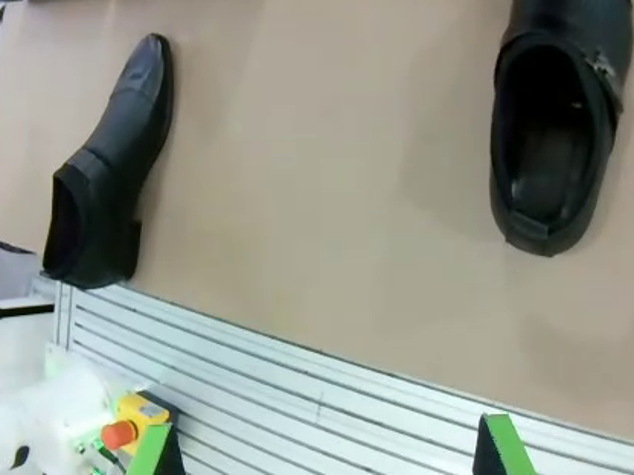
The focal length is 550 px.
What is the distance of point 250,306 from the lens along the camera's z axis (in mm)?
512

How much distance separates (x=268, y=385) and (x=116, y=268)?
9.57 inches

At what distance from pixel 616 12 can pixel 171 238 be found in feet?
1.49

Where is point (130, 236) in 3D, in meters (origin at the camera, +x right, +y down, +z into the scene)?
(-0.195, -0.002, 0.558)

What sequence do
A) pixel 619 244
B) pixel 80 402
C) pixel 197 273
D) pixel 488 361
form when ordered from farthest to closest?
pixel 80 402
pixel 197 273
pixel 488 361
pixel 619 244

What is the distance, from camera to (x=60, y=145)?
2.157 ft

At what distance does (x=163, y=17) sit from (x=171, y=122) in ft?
0.41

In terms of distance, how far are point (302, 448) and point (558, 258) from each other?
410 mm

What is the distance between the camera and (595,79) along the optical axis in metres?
0.29

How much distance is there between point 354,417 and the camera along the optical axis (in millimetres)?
610

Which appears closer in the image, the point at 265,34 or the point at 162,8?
the point at 265,34

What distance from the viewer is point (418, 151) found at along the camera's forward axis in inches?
17.00

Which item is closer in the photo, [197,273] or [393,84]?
[393,84]

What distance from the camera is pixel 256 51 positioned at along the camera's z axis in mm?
506

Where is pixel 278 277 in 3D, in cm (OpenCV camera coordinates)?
(-3.5, 3.6, 49.7)

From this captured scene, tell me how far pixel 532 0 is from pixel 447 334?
0.26 meters

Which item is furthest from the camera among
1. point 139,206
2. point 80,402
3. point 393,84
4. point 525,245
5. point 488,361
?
point 80,402

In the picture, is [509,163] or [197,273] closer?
[509,163]

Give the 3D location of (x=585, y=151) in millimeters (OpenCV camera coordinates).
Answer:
(179, -60, 339)

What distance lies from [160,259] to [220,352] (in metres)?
0.19

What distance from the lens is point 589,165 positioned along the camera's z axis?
30.6cm

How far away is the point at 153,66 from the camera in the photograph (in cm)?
53.0

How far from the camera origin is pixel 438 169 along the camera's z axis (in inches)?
16.72
